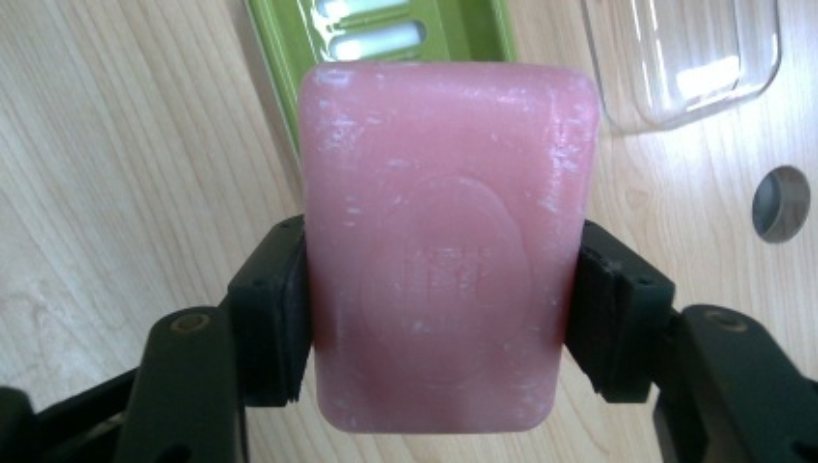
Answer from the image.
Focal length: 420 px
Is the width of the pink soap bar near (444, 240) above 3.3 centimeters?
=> yes
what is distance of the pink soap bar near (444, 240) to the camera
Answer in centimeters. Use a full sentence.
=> The z-distance from the camera to the pink soap bar near (444, 240) is 7.0 centimeters.
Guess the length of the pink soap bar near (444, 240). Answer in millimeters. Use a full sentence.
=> End to end, the pink soap bar near (444, 240) spans about 67 millimeters.
